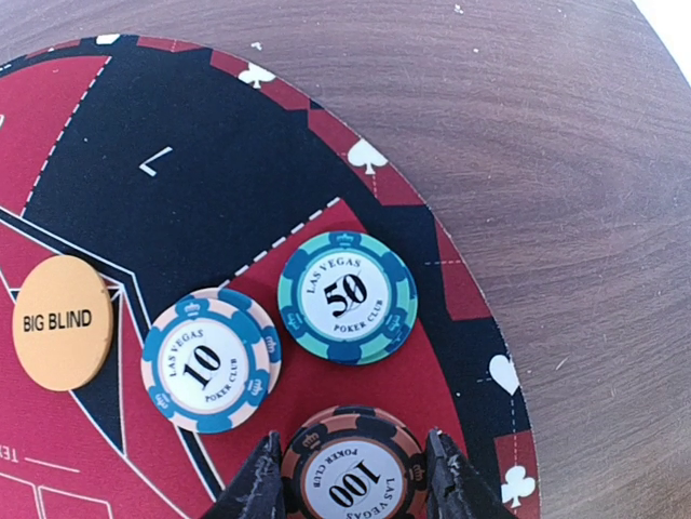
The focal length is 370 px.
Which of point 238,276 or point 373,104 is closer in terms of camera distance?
point 238,276

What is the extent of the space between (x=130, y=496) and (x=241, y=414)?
57 millimetres

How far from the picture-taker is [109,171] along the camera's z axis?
12.0cm

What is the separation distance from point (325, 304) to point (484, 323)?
0.177 ft

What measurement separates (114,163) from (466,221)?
13.8 cm

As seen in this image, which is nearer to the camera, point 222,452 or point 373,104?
point 222,452

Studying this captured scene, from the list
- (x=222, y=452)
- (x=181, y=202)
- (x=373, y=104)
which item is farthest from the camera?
(x=373, y=104)

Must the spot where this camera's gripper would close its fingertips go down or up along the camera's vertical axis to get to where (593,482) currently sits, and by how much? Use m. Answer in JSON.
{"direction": "down", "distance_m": 0.036}

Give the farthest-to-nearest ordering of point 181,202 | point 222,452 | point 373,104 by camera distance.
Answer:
point 373,104 → point 181,202 → point 222,452

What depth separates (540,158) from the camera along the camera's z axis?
5.58 inches

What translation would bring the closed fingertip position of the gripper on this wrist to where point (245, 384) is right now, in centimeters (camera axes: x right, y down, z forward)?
(-3.1, -1.8, 0.5)

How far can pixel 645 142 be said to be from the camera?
0.16 metres

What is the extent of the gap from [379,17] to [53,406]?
0.22 m

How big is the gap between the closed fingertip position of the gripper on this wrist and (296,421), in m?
0.02

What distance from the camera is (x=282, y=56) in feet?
0.47

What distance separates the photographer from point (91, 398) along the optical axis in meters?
0.10

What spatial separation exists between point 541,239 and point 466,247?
34 millimetres

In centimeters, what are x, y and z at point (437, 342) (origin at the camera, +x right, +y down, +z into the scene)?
(2.8, 2.8, 11.4)

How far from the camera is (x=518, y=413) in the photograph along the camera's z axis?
0.11 m

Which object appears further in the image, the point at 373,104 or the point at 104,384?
the point at 373,104

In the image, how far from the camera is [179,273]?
112 millimetres

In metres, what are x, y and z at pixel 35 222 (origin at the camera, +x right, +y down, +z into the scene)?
(-0.129, -0.014, 0.111)

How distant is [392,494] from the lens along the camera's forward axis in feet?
0.26

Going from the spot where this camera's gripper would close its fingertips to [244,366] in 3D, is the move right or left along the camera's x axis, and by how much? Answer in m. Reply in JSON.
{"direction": "left", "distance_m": 0.032}

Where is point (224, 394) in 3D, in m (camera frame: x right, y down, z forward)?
(-0.036, 0.039, 0.095)

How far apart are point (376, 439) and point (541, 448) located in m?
0.07

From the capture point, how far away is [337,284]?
0.359 feet
